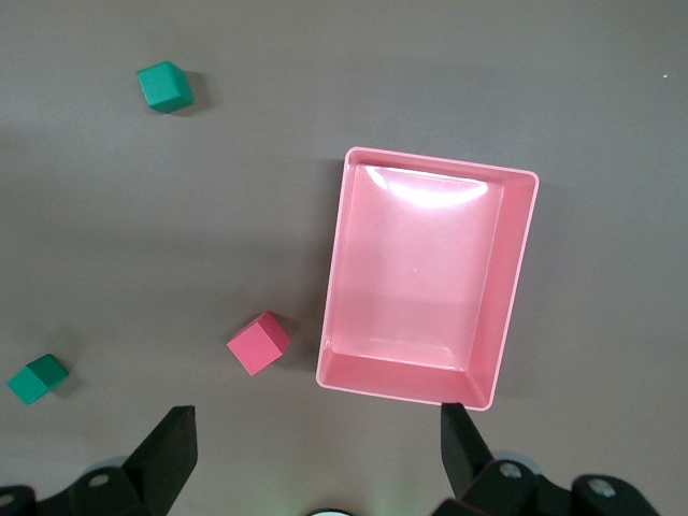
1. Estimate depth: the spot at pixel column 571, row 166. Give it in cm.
59.1 centimeters
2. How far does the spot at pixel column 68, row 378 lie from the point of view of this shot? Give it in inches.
27.4 inches
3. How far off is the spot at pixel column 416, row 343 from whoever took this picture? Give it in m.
0.648 meters
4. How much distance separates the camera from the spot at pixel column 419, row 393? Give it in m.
0.576 meters
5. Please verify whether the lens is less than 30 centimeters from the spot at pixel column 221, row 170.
No
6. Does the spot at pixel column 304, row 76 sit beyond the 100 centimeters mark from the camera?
No
